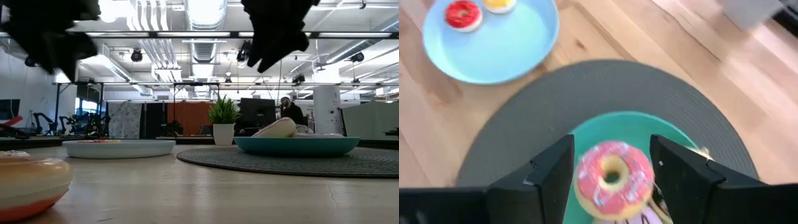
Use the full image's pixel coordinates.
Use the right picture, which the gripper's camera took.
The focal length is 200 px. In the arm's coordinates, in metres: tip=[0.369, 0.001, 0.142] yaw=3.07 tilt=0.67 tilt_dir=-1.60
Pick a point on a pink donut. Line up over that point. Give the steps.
Pink donut: pixel (613, 176)
Going straight down, the gripper lands at: (610, 160)
Offset right in the picture ≈ 0.003 m
Offset up in the picture ≈ -0.016 m
Picture right, in the arm's axes = (cos(yaw), sin(yaw)) = (cos(3.07), sin(3.07)) = (-0.997, 0.072)
Picture up, in the arm's axes = (-sin(yaw), cos(yaw)) = (-0.072, -0.997)
Move = offset right · picture right + offset up · picture up = 0.003 · (-0.997, 0.072) + (-0.016) · (-0.072, -0.997) = (-0.002, 0.016) m
Target = tip + move = (0.369, 0.001) + (-0.002, 0.016) = (0.367, 0.017) m
Length of the move = √((-0.002)² + 0.016²) = 0.016 m
Lined up before the move (within 0.02 m)? 0.016 < 0.02, so yes
